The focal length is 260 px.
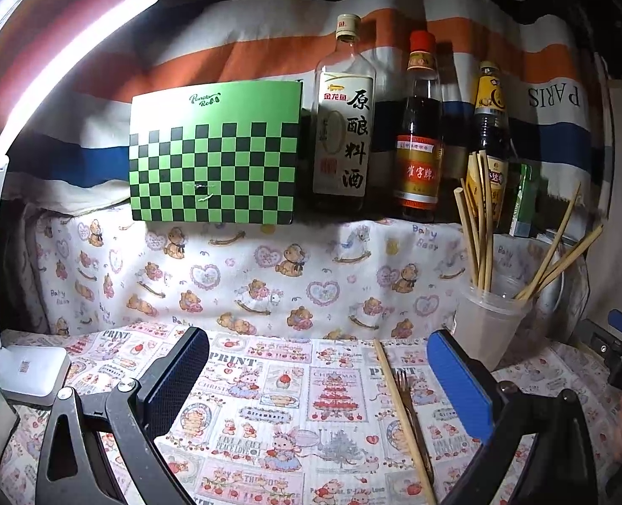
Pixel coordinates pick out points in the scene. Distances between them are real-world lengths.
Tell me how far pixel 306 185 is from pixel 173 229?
0.15 m

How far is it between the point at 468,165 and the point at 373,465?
36.1cm

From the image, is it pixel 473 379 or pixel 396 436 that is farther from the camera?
pixel 396 436

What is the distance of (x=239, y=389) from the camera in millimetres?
216

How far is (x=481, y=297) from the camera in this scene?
220mm

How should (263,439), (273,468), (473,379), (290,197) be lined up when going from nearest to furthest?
(473,379) → (273,468) → (263,439) → (290,197)

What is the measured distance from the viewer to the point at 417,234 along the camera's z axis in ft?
0.88

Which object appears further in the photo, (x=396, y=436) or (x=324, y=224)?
(x=324, y=224)

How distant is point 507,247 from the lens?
27.2 centimetres

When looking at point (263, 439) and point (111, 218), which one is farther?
point (111, 218)

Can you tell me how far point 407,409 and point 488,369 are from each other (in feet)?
0.42

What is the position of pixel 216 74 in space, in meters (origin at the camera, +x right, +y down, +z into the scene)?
(-0.128, -0.239, 0.272)

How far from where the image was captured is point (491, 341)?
21.9 centimetres

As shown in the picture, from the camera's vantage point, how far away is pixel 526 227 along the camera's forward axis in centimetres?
28.6

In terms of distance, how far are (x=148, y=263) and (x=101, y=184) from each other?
0.16 metres

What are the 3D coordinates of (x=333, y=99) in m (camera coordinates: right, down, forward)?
(0.023, -0.164, 0.243)

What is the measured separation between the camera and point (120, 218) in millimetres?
254

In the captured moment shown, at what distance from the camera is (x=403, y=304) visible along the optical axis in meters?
0.29

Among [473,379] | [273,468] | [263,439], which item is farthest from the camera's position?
[263,439]

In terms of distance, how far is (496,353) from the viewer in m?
0.22

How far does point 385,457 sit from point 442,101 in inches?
16.32

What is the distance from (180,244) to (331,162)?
0.615 feet

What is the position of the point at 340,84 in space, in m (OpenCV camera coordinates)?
(0.031, -0.182, 0.237)
